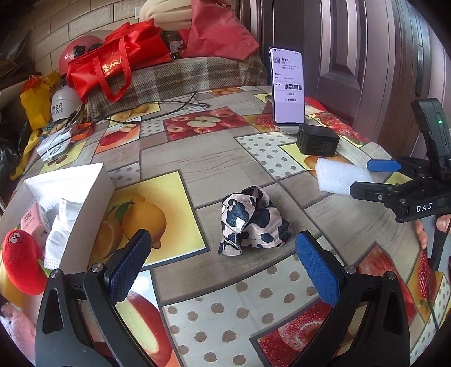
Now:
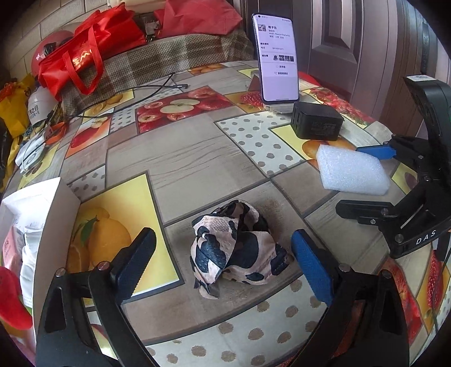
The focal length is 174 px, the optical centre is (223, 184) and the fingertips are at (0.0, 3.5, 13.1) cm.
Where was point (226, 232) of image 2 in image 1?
[248, 203]
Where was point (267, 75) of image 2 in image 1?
[279, 101]
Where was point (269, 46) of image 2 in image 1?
[282, 76]
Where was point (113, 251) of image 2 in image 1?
[149, 227]
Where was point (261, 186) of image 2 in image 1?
[271, 186]
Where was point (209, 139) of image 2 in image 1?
[230, 150]
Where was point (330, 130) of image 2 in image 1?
[328, 148]
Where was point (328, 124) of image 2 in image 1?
[327, 142]
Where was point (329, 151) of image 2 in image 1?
[324, 163]
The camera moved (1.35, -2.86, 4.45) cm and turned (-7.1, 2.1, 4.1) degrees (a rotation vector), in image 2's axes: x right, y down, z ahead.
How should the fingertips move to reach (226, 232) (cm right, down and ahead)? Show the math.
In image 1: (248, 203)
Lens distortion: small
Without the rotation = (248, 203) rotated by (7.1, -2.1, -4.1) degrees = (242, 180)
Shift in y = 180 − 232 = -52 px
Pixels from centre = 180 − 184 = -4 px
Depth = (focal length × move down − pixels from centre × move ahead) ÷ shift = (174 × (-2.86) − (-4) × 4.45) ÷ (-52) = (-497.64 − (-17.8)) ÷ (-52) = -479.84 ÷ (-52) = 9.2 cm
Right of the camera = (x − centre x) × depth ÷ focal length = (226 − 223) × 9.2 ÷ 174 = 0.2 cm
Down from the camera = (y − centre y) × depth ÷ focal length = (232 − 184) × 9.2 ÷ 174 = 2.5 cm
From the fingertips = (right, down, depth) − fingertips = (0.2, 2.5, 9.2) − (0.0, 3.5, 13.1) = (0.2, -1.0, -3.9) cm
If I closed now, would that point be between the fingertips? no
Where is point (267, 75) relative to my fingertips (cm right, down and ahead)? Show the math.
In image 1: (279, 101)
Lens distortion: too large to triangulate
Estimated depth ≈ 22.3 cm
Right of the camera ≈ 6.8 cm
Down from the camera ≈ -16.8 cm
From the fingertips = (right, down, depth) − fingertips = (6.8, -16.8, 22.3) − (0.0, 3.5, 13.1) = (6.8, -20.3, 9.2) cm
If I closed now, would that point be between the fingertips? no
